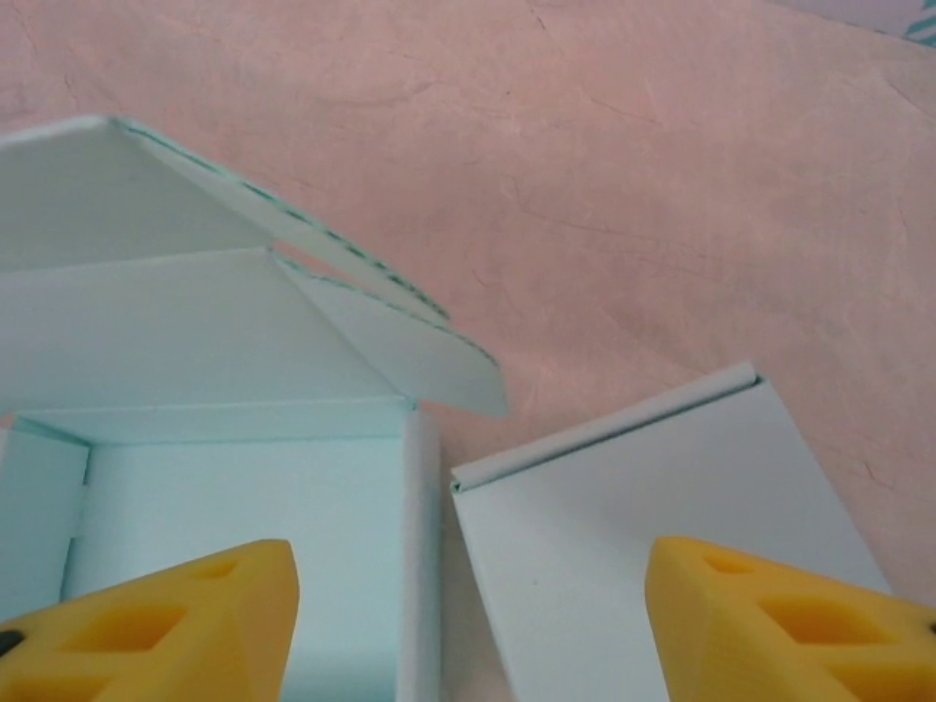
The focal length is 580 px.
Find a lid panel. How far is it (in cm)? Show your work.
Location: (642, 499)
Edges: (485, 612), (830, 486)
Span in the image = √((830 - 485)² + (612 - 486)²) = 367 px
True span ≈ 10.4 cm
Distance = focal length × true span / span in the image = 580 × 10.4 / 367 = 16.4 cm
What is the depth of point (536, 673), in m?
0.156
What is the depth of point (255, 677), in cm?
7.8
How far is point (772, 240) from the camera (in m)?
0.234
